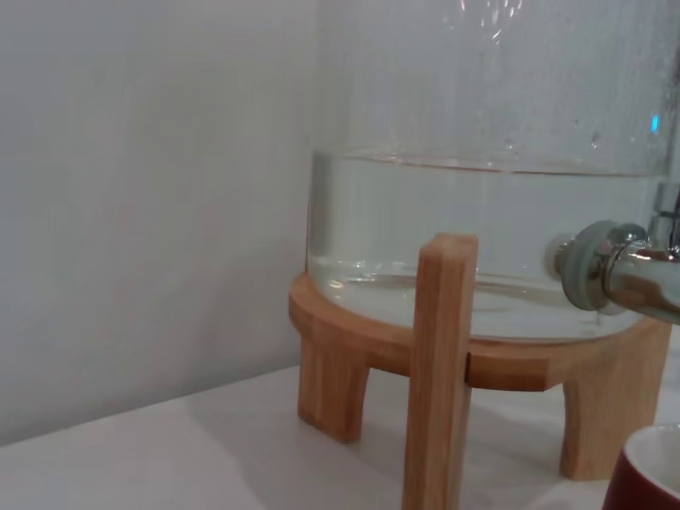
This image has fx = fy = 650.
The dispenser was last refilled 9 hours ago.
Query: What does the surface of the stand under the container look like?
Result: It has a brown wood grain.
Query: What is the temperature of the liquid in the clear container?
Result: Can't tell from the photo
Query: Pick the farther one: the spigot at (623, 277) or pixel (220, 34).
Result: pixel (220, 34)
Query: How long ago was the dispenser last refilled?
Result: It was last refilled 9 hours ago.
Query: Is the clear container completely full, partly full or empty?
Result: Partly full
